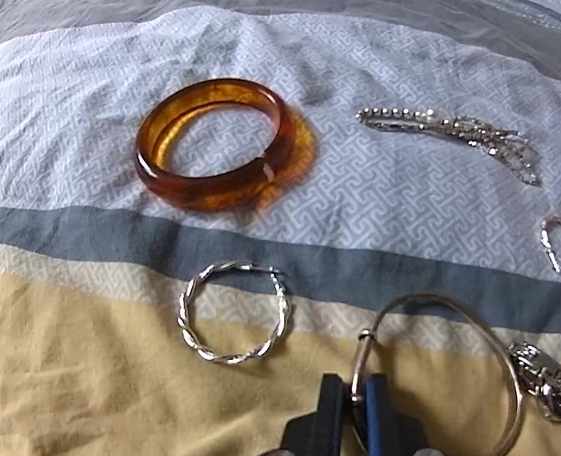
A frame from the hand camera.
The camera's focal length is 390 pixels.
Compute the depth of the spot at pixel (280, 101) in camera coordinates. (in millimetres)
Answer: ~177 mm
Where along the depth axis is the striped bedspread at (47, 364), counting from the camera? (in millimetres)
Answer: ~119 mm
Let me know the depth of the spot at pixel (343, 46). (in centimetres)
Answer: ~22.0 cm
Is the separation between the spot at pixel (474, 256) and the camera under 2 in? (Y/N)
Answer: N
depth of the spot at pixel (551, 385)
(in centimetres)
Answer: ~10.9 cm
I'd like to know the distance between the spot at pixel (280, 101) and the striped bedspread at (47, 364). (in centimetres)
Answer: ~15.0 cm
